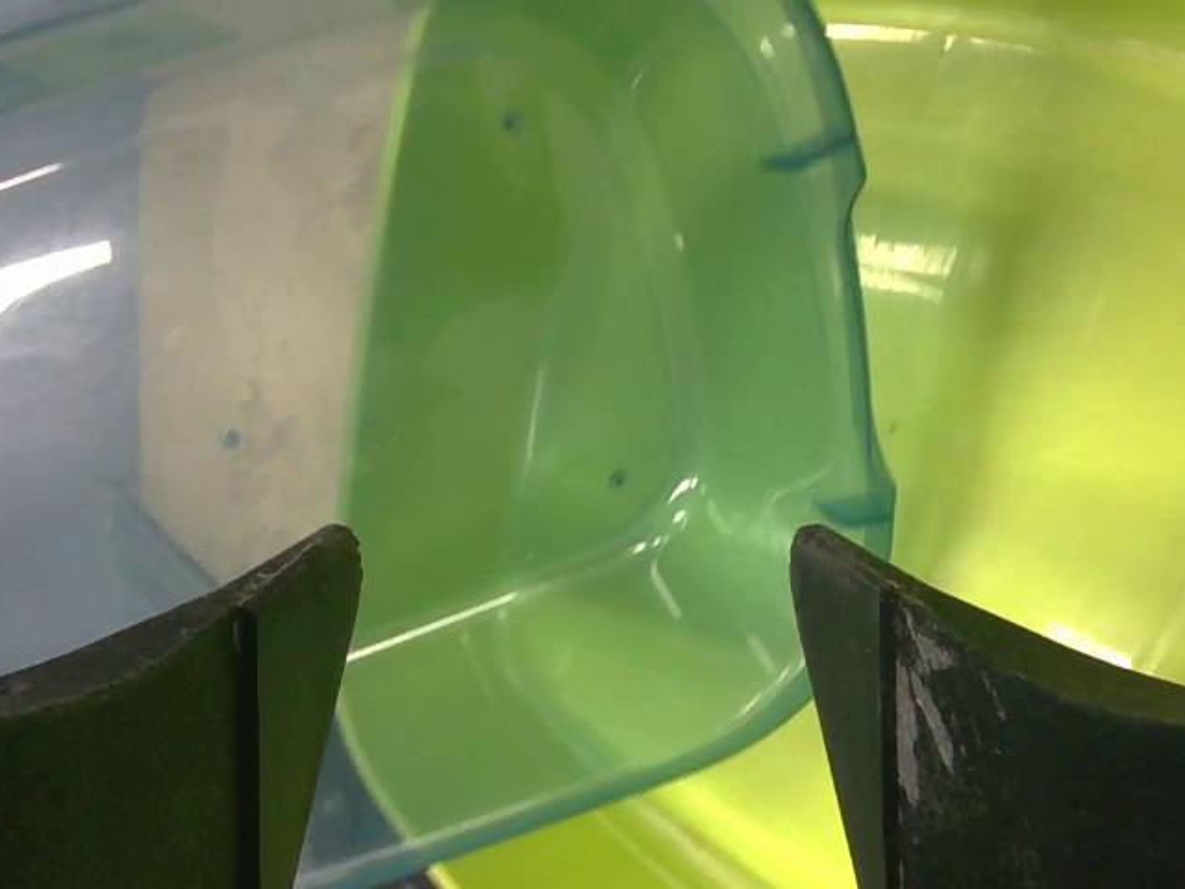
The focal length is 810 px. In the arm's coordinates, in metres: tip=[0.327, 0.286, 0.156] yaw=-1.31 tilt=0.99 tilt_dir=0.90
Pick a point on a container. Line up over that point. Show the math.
Container: pixel (260, 269)
Going straight down, the gripper lands at: (878, 454)
Gap right in the image ≈ -0.380 m
Gap up in the image ≈ 0.076 m
Image right, in the arm's axes = (cos(yaw), sin(yaw)) = (cos(-1.31), sin(-1.31)) = (0.258, -0.966)
Image up, in the arm's axes = (-sin(yaw), cos(yaw)) = (0.966, 0.258)
Move = gap right * image right + gap up * image up = -0.380 * (0.258, -0.966) + 0.076 * (0.966, 0.258) = (-0.025, 0.387) m
New position = tip + move = (0.327, 0.286) + (-0.025, 0.387) = (0.302, 0.673) m
Distance to move = sqrt((-0.025)^2 + 0.387^2) = 0.388 m
Already lined up (within 0.02 m)? 0.388 >= 0.02, so no
